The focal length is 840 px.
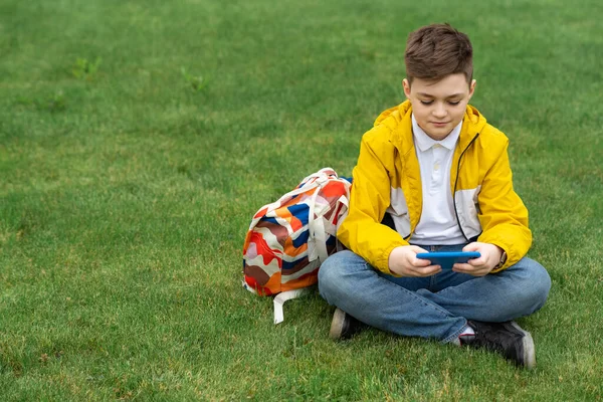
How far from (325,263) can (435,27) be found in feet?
3.75

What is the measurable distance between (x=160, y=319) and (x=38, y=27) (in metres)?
6.85

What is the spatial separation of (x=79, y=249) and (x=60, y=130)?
2455mm

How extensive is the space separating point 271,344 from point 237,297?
20.9 inches

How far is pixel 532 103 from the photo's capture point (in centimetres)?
721

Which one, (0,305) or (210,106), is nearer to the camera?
(0,305)

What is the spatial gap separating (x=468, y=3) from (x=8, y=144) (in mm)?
6022

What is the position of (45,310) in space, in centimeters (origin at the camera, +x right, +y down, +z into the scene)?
(-122, 52, 400)

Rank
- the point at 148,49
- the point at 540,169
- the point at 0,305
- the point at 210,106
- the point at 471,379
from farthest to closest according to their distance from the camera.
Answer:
the point at 148,49 > the point at 210,106 > the point at 540,169 > the point at 0,305 > the point at 471,379

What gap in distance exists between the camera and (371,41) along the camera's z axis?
9031 millimetres

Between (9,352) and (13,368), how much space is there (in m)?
0.11

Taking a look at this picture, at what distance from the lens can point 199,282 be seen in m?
4.31

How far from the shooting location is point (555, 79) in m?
7.73

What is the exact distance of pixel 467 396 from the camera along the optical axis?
3.18 metres

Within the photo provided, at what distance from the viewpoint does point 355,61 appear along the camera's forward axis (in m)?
8.41

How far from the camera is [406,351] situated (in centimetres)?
358

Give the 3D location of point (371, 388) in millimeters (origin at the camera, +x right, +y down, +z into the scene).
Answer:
(272, 729, 3252)

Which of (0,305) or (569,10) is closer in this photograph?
(0,305)

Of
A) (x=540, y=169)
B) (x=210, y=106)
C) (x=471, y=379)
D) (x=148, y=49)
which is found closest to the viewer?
(x=471, y=379)

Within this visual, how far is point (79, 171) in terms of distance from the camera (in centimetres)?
610

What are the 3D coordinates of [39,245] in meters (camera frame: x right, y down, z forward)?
(-1.51, 0.26, 4.84)

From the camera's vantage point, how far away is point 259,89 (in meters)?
7.75
